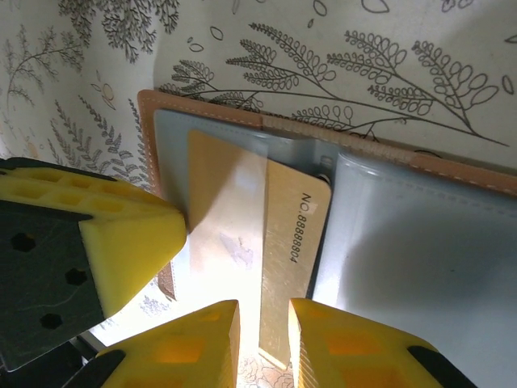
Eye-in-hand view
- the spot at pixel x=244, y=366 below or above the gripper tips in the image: Below.
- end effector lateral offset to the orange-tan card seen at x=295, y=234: 1 cm right.
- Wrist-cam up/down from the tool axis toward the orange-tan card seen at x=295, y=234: Up.
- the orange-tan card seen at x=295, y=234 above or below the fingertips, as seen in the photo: Above.
